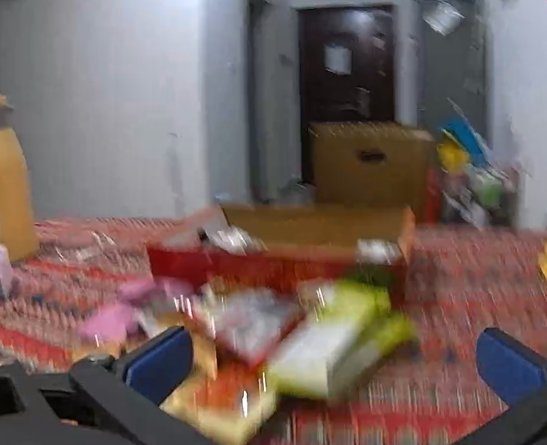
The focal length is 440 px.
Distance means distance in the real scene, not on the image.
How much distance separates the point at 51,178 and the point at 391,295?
3794 mm

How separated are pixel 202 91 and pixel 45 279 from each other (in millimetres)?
2554

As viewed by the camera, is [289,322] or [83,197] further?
[83,197]

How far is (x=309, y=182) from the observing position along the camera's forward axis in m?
5.136

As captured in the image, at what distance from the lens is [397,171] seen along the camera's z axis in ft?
4.375

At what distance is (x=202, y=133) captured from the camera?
303.7cm

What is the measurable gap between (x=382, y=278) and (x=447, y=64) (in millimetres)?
2859

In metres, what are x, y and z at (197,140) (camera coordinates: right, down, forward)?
(-0.549, -0.582, 3.062)

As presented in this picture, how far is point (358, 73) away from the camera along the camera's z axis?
4.668m

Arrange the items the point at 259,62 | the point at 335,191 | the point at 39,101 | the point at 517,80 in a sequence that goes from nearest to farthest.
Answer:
the point at 335,191 < the point at 517,80 < the point at 39,101 < the point at 259,62

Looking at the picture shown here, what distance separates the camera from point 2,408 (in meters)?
0.072

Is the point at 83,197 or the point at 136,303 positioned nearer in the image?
the point at 136,303

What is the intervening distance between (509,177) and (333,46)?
3.309 meters

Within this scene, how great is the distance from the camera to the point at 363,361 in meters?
0.357

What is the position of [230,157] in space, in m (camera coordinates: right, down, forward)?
(-0.351, -0.517, 3.497)

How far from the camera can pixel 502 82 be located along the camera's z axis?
2.266 meters

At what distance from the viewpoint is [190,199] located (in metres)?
3.198

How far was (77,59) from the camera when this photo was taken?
10.478 ft

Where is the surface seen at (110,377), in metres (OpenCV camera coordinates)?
(-0.034, 0.031, 0.082)

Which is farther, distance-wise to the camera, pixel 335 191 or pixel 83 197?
pixel 83 197

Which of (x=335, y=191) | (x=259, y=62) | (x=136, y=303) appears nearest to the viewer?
(x=136, y=303)

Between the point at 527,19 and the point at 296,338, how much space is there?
6.503ft

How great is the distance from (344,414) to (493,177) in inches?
75.66
